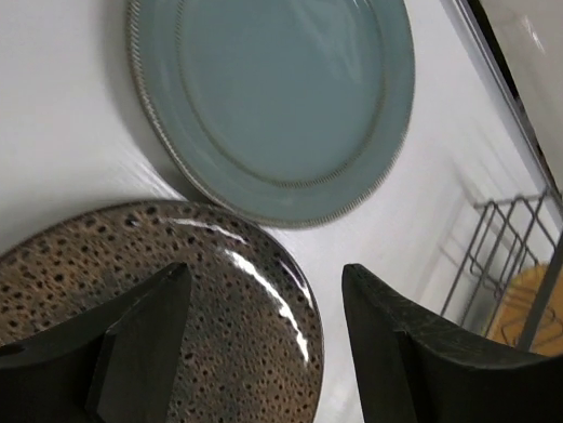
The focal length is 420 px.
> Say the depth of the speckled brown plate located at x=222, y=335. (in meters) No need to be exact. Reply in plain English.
The distance between the lens and the speckled brown plate located at x=222, y=335 is 0.27 meters.
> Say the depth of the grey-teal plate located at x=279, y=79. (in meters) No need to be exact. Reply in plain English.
The distance between the lens and the grey-teal plate located at x=279, y=79 is 0.29 meters.
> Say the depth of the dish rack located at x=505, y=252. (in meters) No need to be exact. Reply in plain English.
The distance between the lens and the dish rack located at x=505, y=252 is 0.48 meters.
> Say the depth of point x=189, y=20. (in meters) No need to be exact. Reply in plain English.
The distance between the lens and point x=189, y=20 is 0.25 meters.
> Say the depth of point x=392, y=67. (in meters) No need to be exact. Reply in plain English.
The distance between the lens and point x=392, y=67 is 0.33 meters.
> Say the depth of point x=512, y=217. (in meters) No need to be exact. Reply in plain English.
The distance between the lens and point x=512, y=217 is 0.48 meters.
